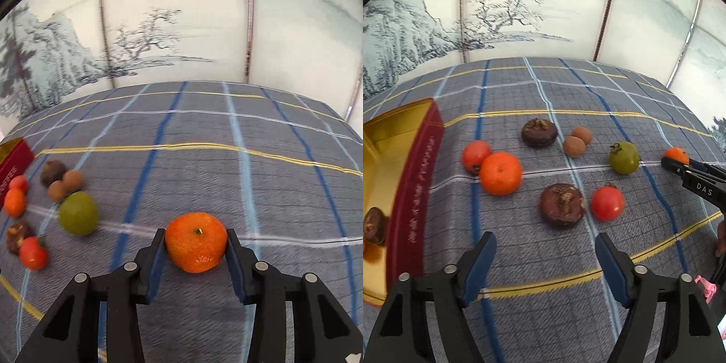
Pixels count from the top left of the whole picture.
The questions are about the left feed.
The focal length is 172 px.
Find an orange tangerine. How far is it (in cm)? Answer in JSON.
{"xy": [195, 241], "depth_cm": 9.2}
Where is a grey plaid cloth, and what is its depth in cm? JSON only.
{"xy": [280, 181], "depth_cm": 16.5}
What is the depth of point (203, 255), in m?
0.09
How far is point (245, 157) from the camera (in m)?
0.19
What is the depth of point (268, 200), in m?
0.15
